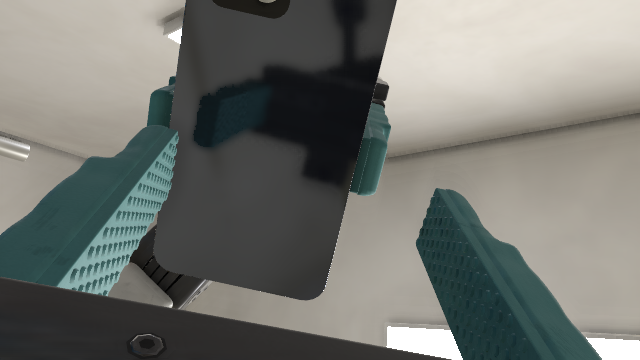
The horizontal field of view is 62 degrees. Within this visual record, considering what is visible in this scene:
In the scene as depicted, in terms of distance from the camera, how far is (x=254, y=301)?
2.376 m

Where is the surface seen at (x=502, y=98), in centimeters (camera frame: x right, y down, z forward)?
(53.6, -23.9, 155.6)

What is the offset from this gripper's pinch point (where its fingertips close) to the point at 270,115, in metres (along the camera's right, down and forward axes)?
(-0.013, -0.029, 0.020)

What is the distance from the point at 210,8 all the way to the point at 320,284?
0.120 meters

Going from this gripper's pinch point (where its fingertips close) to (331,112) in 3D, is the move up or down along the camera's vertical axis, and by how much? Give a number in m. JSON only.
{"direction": "up", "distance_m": 0.030}

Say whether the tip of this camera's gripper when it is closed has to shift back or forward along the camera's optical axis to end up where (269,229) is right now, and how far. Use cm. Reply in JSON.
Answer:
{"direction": "forward", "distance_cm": 3.5}

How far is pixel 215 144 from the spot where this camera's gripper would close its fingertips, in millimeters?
47

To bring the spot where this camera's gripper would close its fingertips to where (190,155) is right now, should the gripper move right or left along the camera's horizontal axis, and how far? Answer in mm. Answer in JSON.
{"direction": "left", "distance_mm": 46}

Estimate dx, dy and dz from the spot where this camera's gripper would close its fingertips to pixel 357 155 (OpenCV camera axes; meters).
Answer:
(0.021, -0.013, 0.023)

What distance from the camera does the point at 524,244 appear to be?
5.511 ft

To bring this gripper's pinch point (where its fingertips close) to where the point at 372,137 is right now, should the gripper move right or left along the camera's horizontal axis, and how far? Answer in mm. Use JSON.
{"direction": "right", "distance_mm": 27}

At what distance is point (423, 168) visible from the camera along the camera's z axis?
6.562 ft

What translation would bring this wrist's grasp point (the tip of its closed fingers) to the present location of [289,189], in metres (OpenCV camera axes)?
(-0.006, 0.000, 0.029)

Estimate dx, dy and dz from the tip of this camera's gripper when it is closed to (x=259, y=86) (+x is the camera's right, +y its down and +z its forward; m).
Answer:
(-0.017, -0.039, 0.017)

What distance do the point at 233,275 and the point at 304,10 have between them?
0.371 ft

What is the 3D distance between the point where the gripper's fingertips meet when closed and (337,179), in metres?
0.030

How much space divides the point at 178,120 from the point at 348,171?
70mm

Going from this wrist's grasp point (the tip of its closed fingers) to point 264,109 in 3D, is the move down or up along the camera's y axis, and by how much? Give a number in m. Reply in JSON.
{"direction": "up", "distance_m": 0.031}

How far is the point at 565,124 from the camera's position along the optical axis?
1.691 metres

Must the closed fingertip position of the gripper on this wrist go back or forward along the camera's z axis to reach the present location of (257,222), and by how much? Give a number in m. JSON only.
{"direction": "forward", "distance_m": 0.034}
